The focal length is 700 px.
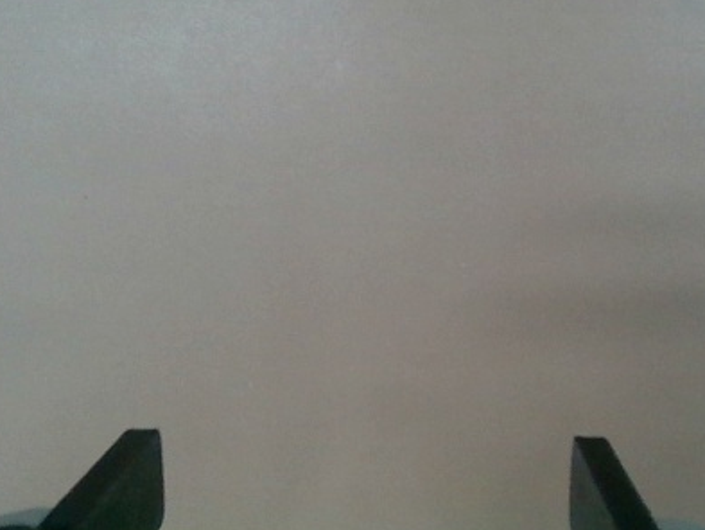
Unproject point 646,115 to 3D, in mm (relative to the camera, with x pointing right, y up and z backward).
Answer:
(263, 132, -592)

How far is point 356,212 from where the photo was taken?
64.0 cm

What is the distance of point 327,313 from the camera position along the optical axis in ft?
2.183

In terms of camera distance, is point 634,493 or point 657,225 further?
point 657,225

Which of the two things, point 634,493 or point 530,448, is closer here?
point 634,493

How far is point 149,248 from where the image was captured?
66.8cm

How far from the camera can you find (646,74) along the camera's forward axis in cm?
58.4

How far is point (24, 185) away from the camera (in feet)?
2.185

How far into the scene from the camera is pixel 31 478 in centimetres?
73.8

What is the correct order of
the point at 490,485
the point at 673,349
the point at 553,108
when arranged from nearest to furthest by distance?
the point at 553,108 → the point at 673,349 → the point at 490,485

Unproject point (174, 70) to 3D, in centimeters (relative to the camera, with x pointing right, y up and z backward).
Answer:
(-15.8, 17.4, -62.6)

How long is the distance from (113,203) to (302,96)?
0.666ft

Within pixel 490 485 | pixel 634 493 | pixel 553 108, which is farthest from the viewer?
pixel 490 485

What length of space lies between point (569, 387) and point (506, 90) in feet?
0.937

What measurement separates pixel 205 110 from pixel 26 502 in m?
0.439

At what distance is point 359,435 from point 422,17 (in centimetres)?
39.8

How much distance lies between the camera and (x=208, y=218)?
2.149ft

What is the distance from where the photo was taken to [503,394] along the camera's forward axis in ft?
2.186

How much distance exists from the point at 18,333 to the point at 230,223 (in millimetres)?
237

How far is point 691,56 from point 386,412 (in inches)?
16.98

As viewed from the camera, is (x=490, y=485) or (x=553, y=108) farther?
(x=490, y=485)

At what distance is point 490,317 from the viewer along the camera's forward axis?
65.0 cm

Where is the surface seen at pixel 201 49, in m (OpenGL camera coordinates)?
(-0.133, 0.192, -0.619)
